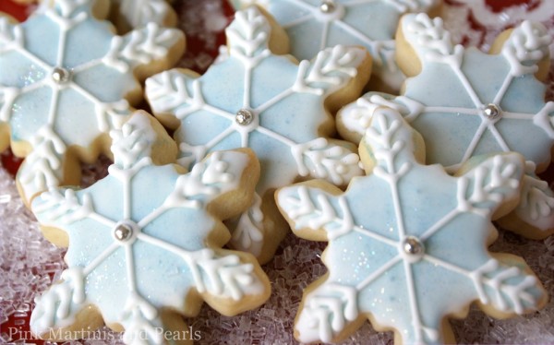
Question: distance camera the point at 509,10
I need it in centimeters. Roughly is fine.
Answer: 41 cm.

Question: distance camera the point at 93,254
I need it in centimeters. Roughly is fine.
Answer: 34 cm.

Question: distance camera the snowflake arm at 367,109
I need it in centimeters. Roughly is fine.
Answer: 36 cm.

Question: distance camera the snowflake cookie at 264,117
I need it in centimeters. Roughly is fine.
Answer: 36 cm.

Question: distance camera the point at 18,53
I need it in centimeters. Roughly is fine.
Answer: 38 cm.

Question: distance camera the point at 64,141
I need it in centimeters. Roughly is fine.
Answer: 37 cm.

